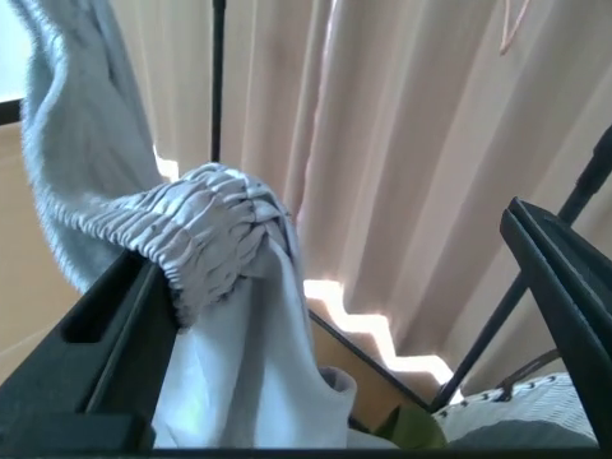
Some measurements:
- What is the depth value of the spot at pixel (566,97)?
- Its depth is about 613 mm.
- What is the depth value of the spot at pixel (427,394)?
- Its depth is about 1006 mm.
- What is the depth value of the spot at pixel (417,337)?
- Its depth is about 1085 mm.
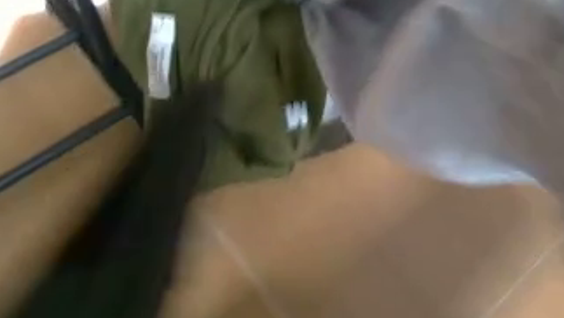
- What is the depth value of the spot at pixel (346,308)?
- Its depth is about 759 mm.
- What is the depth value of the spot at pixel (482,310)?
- Its depth is about 760 mm.
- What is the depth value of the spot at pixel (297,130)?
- Its depth is about 469 mm.
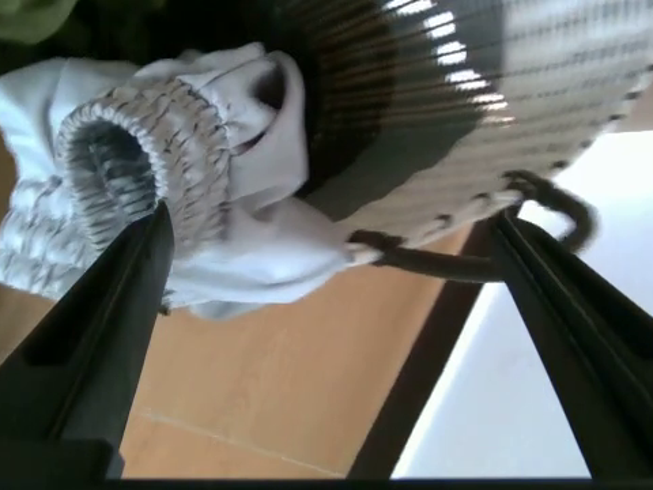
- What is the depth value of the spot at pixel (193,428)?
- Its depth is about 678 mm.
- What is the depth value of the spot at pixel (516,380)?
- Its depth is about 724 mm.
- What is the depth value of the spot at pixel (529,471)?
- Its depth is about 642 mm.
